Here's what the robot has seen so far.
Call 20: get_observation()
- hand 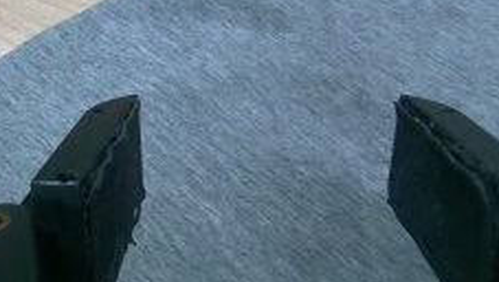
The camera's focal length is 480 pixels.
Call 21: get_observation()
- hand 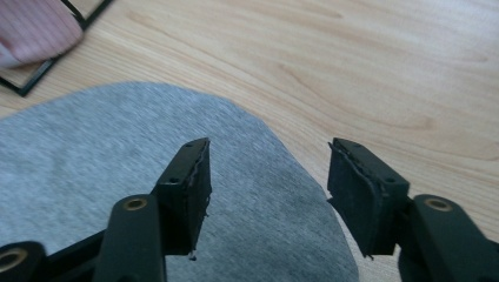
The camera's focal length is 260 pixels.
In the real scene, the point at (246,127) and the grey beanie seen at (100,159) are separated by 8.3cm, point to point.
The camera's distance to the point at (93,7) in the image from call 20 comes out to 15.1cm.
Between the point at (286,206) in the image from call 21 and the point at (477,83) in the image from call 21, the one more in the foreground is the point at (286,206) in the image from call 21.
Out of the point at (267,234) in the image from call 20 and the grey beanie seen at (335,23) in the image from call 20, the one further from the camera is the grey beanie seen at (335,23) in the image from call 20.
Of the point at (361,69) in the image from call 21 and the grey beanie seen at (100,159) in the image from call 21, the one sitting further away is the point at (361,69) in the image from call 21.
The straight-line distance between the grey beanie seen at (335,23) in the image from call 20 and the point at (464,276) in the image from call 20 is 9.5cm.
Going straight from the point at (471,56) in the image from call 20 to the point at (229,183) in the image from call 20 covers 8.5cm.
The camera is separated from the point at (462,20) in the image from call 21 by 17.9cm.
